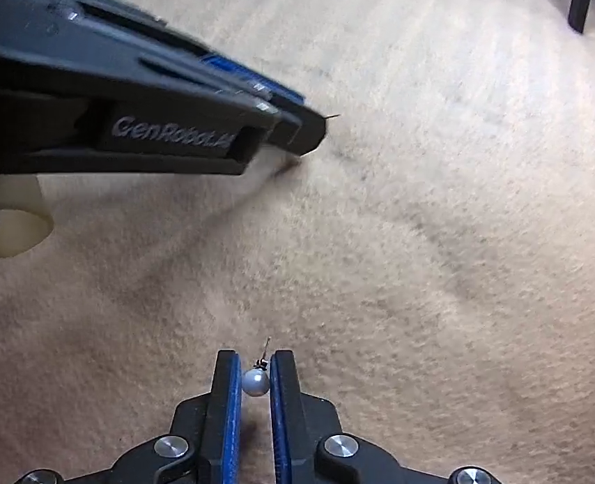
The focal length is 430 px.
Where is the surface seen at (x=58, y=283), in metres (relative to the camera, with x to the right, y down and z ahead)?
(-0.094, 0.016, 0.149)

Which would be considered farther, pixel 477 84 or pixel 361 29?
pixel 361 29

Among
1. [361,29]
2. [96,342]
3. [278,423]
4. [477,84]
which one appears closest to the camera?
[278,423]

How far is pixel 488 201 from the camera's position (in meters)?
0.163

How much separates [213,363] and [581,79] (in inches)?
10.11

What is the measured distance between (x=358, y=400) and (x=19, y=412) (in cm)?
12.2

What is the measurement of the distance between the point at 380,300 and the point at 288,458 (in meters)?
0.077

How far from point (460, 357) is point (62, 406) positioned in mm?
140

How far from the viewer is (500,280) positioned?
14.7cm

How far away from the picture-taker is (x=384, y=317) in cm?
14.2

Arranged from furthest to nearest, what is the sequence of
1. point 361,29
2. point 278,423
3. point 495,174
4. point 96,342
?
point 361,29 > point 495,174 > point 96,342 > point 278,423

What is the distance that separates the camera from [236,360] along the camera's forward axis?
117 millimetres

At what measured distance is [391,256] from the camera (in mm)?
153

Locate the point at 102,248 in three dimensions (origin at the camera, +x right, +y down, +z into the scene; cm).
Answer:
(-7.6, 0.2, 15.6)

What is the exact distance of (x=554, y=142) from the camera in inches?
7.08

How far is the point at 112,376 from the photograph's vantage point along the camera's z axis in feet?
0.435

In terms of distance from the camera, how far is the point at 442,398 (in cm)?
12.9

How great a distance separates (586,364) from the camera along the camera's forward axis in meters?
0.131

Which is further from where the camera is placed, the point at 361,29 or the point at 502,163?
the point at 361,29

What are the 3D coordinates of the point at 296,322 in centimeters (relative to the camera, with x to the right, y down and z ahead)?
(0.0, 2.7, 14.2)

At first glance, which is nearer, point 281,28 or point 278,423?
point 278,423

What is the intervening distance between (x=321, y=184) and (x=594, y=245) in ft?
0.403

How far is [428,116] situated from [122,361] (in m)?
0.164
